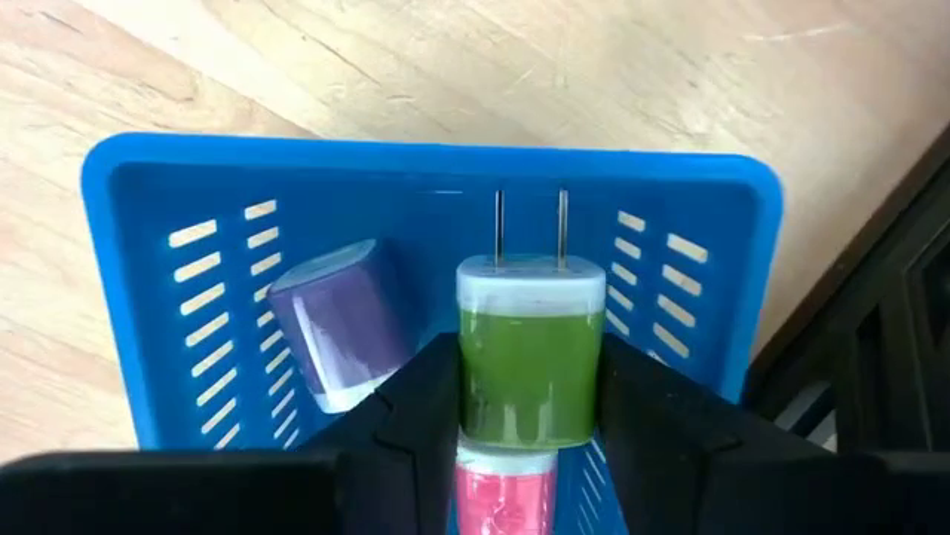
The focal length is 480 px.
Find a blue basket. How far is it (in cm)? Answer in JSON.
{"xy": [215, 208], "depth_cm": 10.6}
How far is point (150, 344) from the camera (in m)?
0.09
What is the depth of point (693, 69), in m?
0.13
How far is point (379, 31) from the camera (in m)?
0.13
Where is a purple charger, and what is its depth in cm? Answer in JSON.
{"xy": [328, 297], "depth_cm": 10.6}
